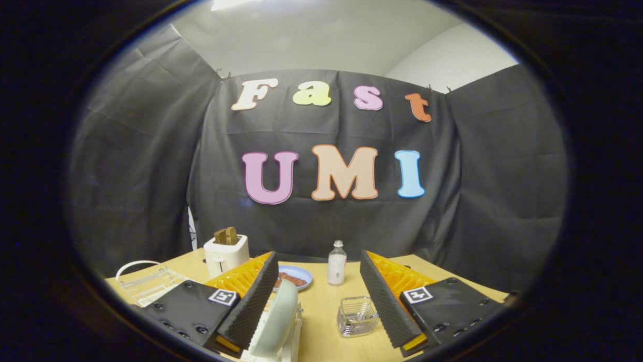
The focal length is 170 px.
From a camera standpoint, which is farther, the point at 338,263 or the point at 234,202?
the point at 234,202

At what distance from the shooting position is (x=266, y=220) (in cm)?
85.9

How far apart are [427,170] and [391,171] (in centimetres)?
27.2

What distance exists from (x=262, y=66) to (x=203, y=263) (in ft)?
7.48

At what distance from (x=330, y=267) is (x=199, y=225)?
0.78 m

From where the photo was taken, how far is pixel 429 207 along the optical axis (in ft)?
2.87

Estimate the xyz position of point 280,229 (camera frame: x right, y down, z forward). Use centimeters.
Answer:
(-21.9, 29.6, 86.3)

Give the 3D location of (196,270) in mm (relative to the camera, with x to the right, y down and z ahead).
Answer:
(-508, 403, 451)

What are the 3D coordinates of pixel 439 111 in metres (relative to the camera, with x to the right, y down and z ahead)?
(0.929, -0.642, 1.000)

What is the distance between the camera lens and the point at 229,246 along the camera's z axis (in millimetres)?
448

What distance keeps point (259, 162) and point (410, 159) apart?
88.9 centimetres

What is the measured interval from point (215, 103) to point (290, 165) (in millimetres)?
703

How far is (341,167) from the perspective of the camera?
91.6cm

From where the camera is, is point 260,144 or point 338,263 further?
point 260,144

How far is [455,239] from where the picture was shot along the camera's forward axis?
0.81m

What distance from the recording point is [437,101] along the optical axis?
1.02 metres

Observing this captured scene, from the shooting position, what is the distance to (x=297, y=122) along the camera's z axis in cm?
93.1

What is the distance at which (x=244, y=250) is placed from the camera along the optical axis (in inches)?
19.87

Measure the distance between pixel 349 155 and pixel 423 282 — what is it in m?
0.90

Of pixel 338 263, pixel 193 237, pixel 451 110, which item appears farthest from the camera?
pixel 451 110

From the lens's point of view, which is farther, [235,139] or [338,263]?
[235,139]

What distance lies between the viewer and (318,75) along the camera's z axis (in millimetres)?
1003

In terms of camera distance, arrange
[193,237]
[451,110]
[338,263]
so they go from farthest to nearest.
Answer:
[451,110]
[193,237]
[338,263]
